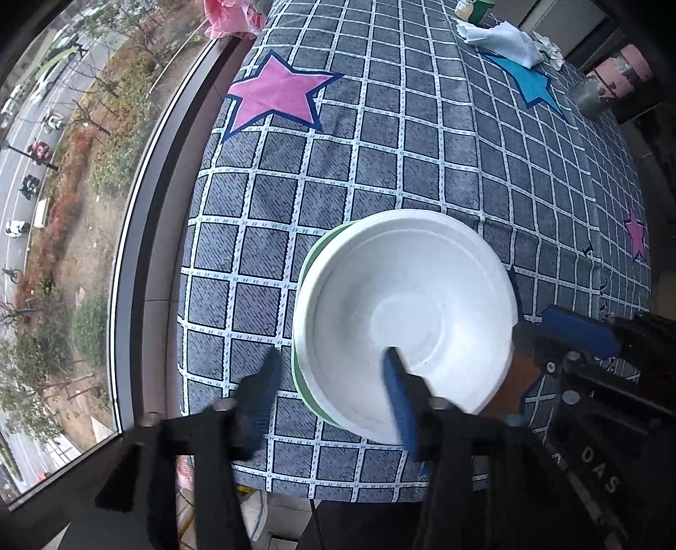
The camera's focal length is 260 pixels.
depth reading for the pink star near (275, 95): 0.19 metres
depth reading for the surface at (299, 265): 0.19 metres
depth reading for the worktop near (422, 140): 0.20 metres
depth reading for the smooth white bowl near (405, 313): 0.17 metres
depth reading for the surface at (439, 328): 0.17 metres
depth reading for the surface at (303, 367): 0.13 metres
